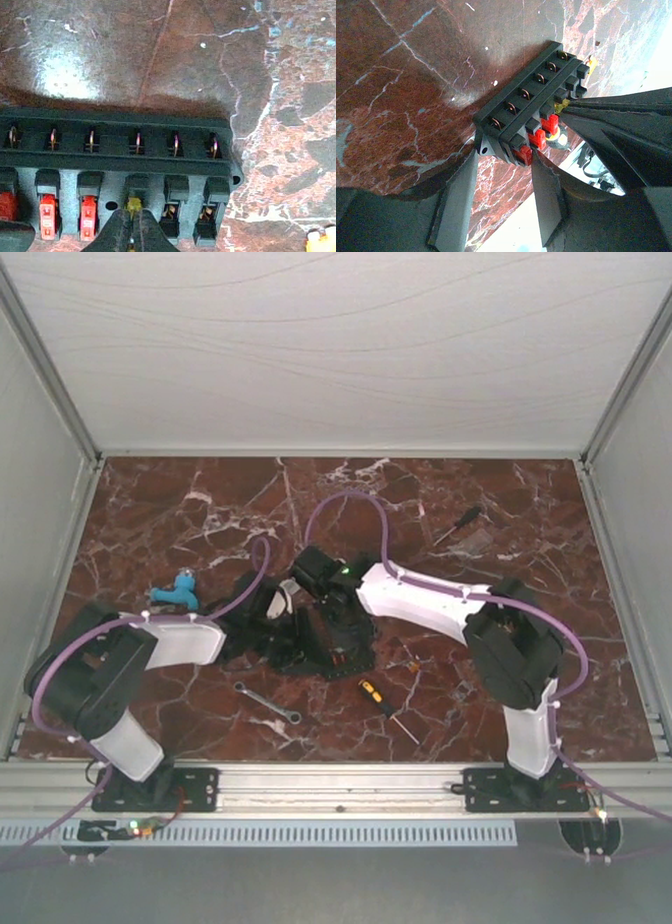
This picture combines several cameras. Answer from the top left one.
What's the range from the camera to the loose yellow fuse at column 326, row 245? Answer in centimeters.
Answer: ~20.9cm
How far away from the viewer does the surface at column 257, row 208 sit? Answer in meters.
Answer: ~0.195m
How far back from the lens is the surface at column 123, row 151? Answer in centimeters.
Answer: ~14.8cm
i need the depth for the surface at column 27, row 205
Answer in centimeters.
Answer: ~14.5cm
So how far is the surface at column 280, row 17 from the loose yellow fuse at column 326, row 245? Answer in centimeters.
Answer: ~12.5cm
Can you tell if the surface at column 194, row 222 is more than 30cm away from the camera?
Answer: No
